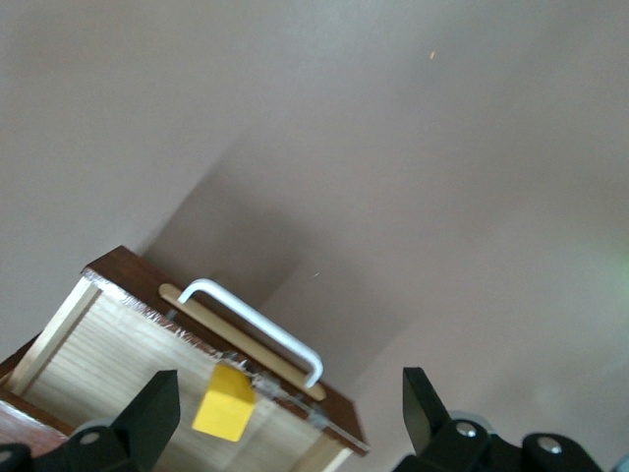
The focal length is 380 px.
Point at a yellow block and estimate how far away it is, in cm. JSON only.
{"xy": [224, 403], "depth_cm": 37.4}
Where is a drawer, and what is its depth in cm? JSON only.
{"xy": [108, 344], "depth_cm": 40.5}
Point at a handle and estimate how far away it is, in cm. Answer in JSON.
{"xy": [259, 320], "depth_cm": 38.3}
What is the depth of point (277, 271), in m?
0.526
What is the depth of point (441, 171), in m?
0.501
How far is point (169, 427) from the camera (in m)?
0.140
